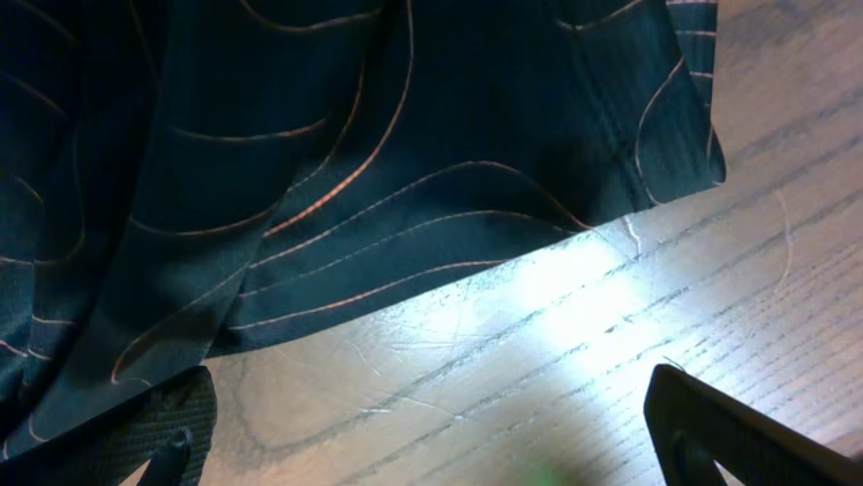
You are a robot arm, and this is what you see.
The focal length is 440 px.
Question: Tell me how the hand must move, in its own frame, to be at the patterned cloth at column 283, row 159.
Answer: 26 millimeters to the left; 51 millimeters up; 7 millimeters forward

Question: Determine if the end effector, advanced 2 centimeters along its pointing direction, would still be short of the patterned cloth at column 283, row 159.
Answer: No

